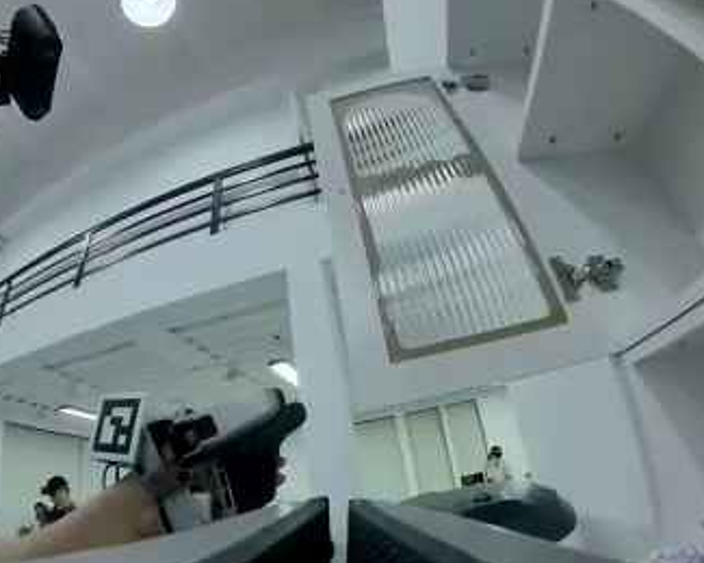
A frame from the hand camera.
What is the depth value of the door near (453,224) in millimeters?
441 mm
What's the camera's distance to point (393,269) in millimeters?
421 mm
Give me the range from the camera to point (601,135). (in millimeters)
448 mm
how far away is point (196,79) from the camera in this shot
(in millimeters)
3300 mm
Out of point (187,317) and point (341,176), which is closer in?
point (341,176)
Estimate how far from the lens point (514,87) is. (in millimeters)
587 mm
Give me the depth of point (525,494). (in millimeters)
616 mm
Distance, point (393,269) to the door near (453,224) in millimeters?
108 mm
